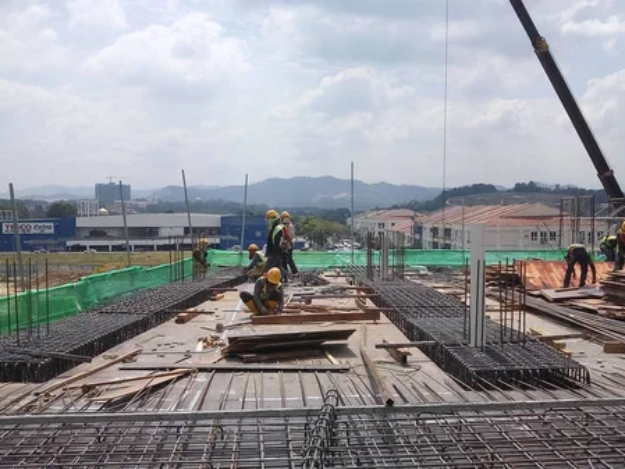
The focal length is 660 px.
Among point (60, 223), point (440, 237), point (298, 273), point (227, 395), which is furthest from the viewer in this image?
point (60, 223)

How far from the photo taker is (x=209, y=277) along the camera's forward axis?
17.0 m

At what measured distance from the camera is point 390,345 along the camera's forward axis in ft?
26.1

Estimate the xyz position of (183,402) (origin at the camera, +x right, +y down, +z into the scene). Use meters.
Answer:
(-1.20, 1.56, 6.16)

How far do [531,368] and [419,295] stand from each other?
5601 mm

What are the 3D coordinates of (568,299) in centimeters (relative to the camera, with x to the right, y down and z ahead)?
(468, 120, 1181)

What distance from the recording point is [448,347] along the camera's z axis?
7.51 meters

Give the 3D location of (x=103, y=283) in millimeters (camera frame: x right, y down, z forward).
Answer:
(-4001, 936, 12814)

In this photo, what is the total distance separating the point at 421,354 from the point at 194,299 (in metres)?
6.27

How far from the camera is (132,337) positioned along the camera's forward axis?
9898 mm

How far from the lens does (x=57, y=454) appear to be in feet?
13.7

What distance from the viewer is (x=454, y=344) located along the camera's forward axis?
7.63 m

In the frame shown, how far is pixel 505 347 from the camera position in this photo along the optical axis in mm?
7441

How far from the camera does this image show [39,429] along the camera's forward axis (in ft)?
15.4

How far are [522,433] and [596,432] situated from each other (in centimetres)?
53

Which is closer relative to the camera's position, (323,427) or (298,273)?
(323,427)

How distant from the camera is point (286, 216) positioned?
636 inches

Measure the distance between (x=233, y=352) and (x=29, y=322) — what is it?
251 centimetres

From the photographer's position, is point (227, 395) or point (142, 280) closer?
point (227, 395)

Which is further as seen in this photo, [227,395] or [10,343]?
[10,343]

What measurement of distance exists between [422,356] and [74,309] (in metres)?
6.21

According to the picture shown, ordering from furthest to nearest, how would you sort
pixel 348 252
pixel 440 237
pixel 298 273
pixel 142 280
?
pixel 440 237
pixel 348 252
pixel 298 273
pixel 142 280

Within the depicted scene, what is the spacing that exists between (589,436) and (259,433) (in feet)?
7.46
